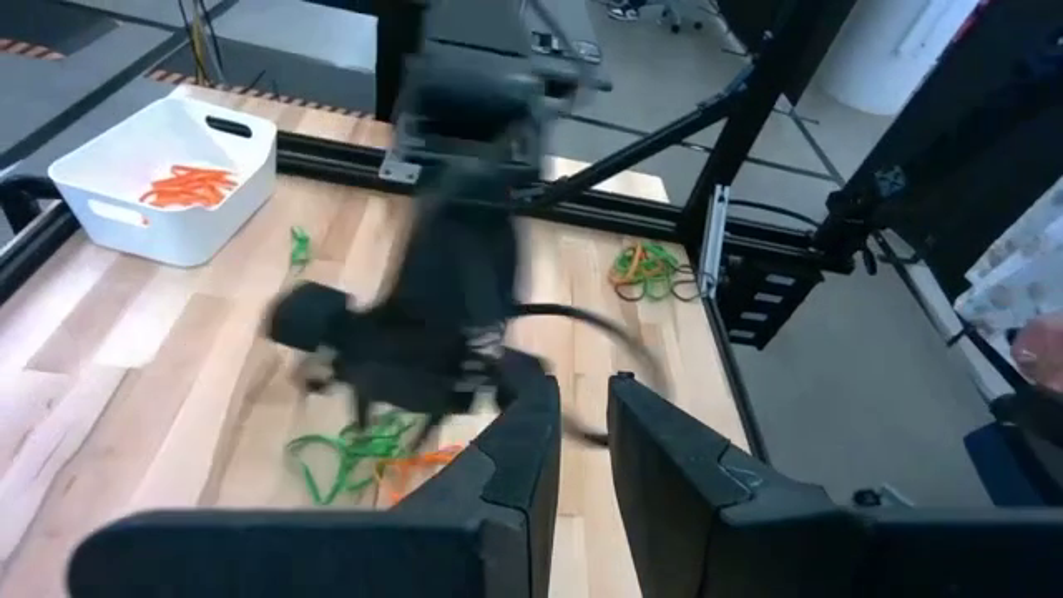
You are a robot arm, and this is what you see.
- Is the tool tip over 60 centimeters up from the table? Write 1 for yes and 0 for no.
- 0
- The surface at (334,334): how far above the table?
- roughly 16.3 centimeters
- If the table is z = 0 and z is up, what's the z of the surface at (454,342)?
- roughly 22.5 centimeters
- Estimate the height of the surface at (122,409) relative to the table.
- roughly 0.0 centimeters
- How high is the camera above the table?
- roughly 44.2 centimeters
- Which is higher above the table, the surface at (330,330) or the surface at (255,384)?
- the surface at (330,330)
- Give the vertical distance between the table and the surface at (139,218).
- roughly 6.0 centimeters
